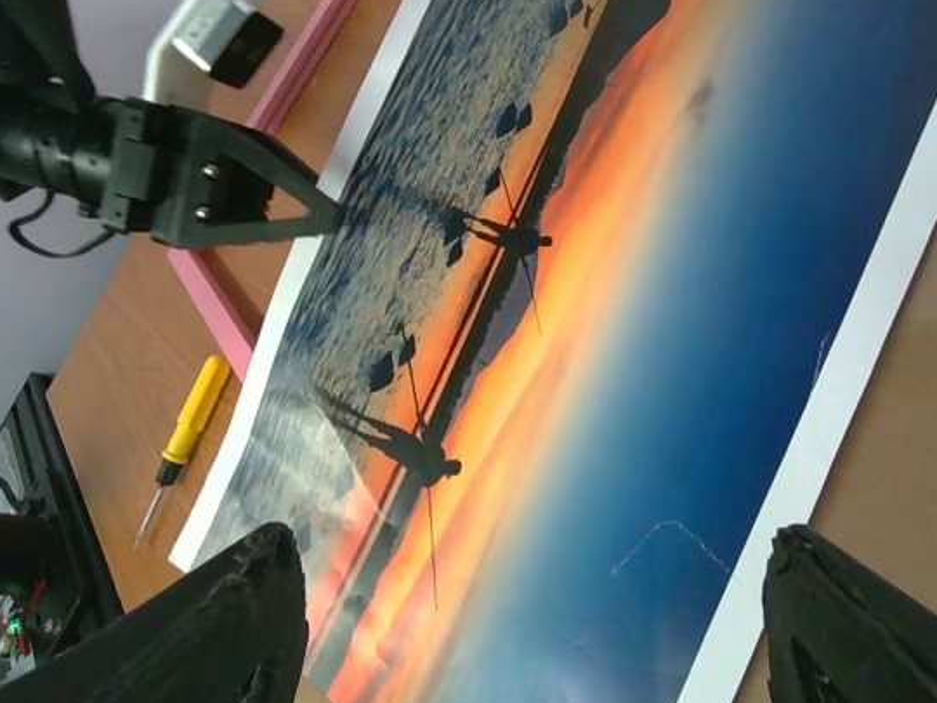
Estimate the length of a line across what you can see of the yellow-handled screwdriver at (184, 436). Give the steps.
Physical size ≈ 15.6 cm
Edges: (135, 543), (222, 356)
Size in the image = √((222 - 135)² + (543 - 356)²) = 206 px
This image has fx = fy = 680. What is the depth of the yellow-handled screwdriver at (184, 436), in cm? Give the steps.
Distance = focal length × physical size / size in the image = 680 × 15.6 / 206 = 51.5 cm
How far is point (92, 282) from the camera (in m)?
0.800
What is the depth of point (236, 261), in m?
0.561
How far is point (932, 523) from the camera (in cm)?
20.3
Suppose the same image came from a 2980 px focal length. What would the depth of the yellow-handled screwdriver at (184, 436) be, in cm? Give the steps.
Distance = focal length × physical size / size in the image = 2980 × 15.6 / 206 = 225.7 cm
